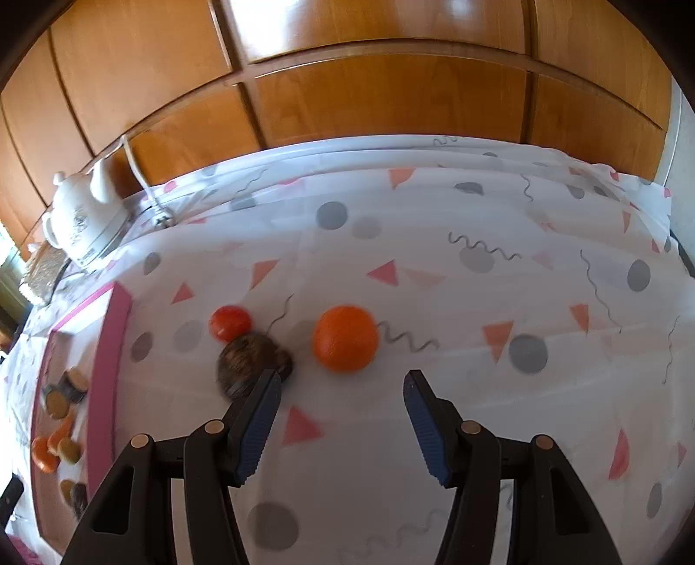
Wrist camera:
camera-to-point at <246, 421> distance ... 77mm
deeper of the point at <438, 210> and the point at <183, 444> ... the point at <438, 210>
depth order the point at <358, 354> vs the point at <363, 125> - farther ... the point at <363, 125>
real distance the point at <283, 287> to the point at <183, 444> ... 154mm
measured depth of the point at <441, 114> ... 267mm
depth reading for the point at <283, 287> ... 206mm
